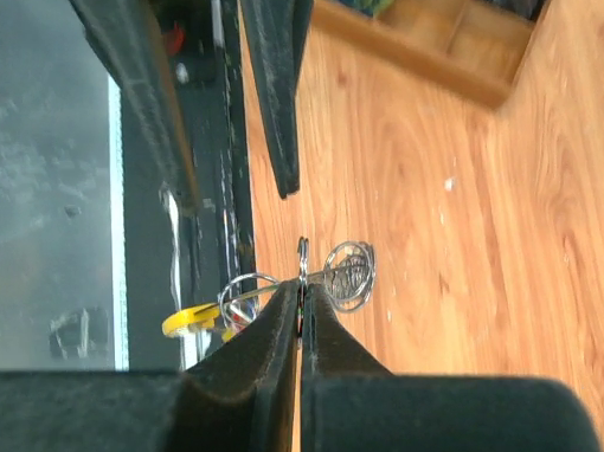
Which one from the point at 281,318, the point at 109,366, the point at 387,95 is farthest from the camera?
the point at 387,95

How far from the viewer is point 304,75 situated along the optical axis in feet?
1.778

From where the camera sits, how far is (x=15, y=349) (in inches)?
18.36

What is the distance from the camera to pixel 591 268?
0.512 m

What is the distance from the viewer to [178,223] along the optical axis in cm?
49.9

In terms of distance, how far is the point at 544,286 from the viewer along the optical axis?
1.657 ft

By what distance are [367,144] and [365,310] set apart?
188 mm

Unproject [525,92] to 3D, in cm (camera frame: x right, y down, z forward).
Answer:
(27.3, -16.3, 55.2)

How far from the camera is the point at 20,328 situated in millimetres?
471

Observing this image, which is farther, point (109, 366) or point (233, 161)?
point (233, 161)

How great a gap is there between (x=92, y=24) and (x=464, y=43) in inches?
21.38

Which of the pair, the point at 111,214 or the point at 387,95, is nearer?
the point at 111,214

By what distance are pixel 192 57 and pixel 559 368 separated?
0.540m

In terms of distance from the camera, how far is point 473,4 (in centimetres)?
52.2

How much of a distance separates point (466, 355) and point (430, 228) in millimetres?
143

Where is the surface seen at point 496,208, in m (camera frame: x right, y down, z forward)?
(0.224, -0.020, 0.520)

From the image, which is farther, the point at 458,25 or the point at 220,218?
the point at 458,25

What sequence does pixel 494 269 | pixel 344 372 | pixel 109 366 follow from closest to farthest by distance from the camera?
pixel 344 372
pixel 109 366
pixel 494 269

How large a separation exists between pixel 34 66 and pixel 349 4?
1.176 ft

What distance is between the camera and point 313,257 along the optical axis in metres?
0.500

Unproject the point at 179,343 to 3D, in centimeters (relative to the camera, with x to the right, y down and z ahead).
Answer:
(-12.5, 12.1, 47.5)

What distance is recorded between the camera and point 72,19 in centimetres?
54.0

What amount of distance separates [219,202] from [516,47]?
400mm
